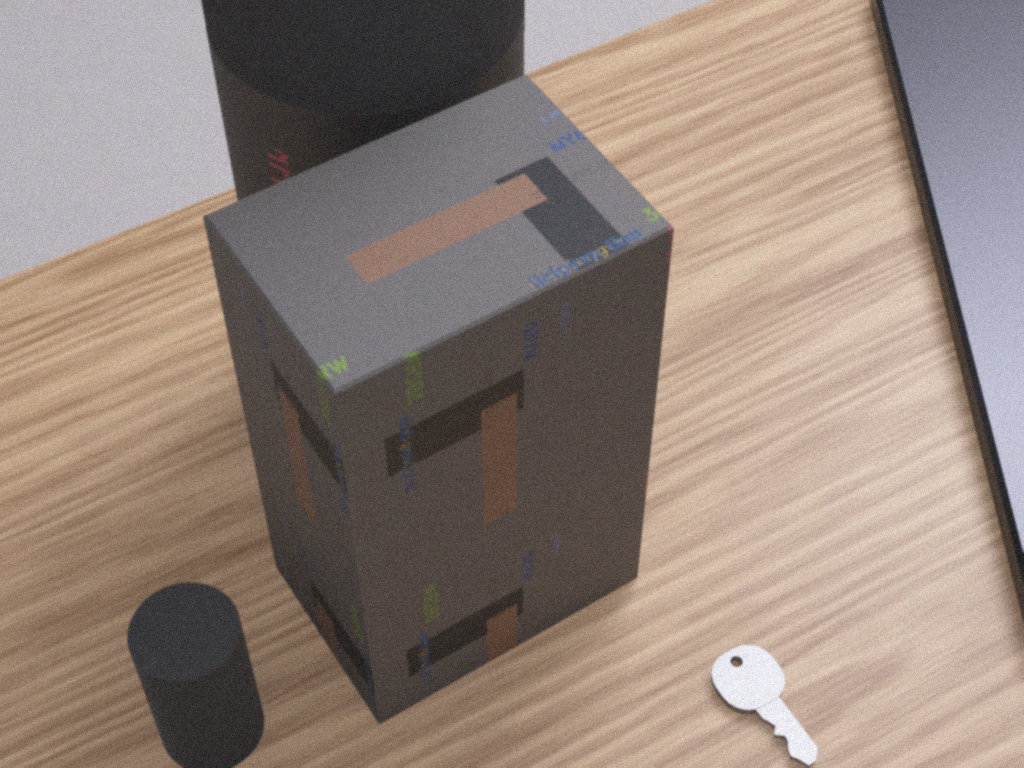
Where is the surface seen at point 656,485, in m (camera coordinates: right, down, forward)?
(0.047, 0.033, 0.562)

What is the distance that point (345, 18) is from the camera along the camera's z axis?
1.381 feet

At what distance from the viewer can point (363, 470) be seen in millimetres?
410

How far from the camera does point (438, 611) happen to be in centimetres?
48.0

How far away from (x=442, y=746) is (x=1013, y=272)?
264 mm

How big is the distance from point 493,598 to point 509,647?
34 mm

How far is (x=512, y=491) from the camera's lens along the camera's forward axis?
17.99 inches

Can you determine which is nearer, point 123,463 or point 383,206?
point 383,206

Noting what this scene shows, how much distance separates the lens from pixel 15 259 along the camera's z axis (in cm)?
179.7

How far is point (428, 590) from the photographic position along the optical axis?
18.44 inches

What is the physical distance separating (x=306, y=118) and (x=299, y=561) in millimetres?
133

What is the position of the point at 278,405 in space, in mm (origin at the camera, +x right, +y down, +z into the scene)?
(-59, 5, 436)

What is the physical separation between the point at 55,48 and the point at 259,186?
1620mm

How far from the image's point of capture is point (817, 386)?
0.587 meters

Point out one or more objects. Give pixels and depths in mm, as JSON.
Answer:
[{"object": "box", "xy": [448, 384], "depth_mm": 405}, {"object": "cylinder", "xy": [197, 675], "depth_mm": 456}]

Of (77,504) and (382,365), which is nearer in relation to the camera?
(382,365)

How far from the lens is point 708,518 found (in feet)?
1.817

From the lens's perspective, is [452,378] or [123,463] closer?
[452,378]
